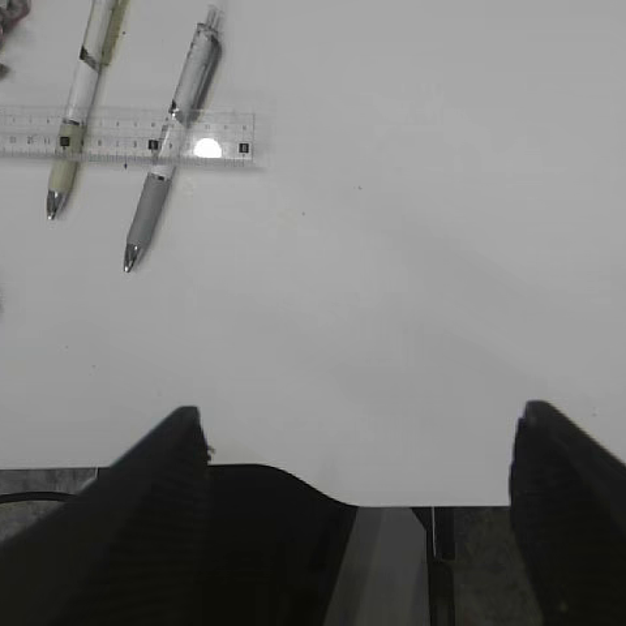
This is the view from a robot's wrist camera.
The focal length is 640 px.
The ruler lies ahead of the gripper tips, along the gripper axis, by 25.5 cm.
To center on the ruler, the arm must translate left.
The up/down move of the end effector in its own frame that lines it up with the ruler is 0.4 cm up.
